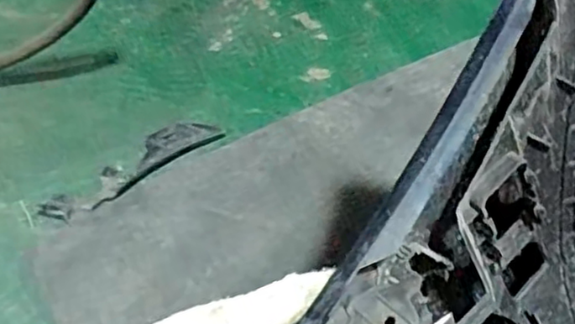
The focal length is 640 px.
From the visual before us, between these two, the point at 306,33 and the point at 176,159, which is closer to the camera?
the point at 176,159

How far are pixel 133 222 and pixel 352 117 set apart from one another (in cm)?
34.7

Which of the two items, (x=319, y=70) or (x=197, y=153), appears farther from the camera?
(x=319, y=70)

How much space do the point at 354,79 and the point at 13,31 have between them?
0.565m

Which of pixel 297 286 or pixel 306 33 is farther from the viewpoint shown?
pixel 306 33

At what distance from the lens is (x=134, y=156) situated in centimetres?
96.6

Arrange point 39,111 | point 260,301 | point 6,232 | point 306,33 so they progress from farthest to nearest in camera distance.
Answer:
point 306,33 → point 39,111 → point 6,232 → point 260,301

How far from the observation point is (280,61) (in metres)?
1.097

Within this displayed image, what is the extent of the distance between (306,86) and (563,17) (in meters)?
0.716

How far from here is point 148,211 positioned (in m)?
0.892

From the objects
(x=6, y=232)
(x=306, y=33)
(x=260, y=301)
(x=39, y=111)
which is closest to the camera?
(x=260, y=301)

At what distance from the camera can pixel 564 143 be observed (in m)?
0.403

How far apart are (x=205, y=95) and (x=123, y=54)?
169 millimetres

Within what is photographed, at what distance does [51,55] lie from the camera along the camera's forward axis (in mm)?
1100

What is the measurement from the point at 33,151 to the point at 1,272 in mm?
194

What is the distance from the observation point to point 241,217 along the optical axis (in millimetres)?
873

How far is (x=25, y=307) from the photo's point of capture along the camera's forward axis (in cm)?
82.1

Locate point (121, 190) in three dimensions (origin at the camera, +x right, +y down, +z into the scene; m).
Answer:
(-0.223, 0.036, 0.920)

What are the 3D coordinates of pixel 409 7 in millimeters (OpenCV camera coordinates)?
(232, -294, 1176)

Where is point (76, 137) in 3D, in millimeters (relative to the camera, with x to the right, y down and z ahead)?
(-300, -39, 974)

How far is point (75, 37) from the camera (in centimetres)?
112.1

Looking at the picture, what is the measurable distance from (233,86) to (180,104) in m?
0.089

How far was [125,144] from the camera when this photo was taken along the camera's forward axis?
976 millimetres
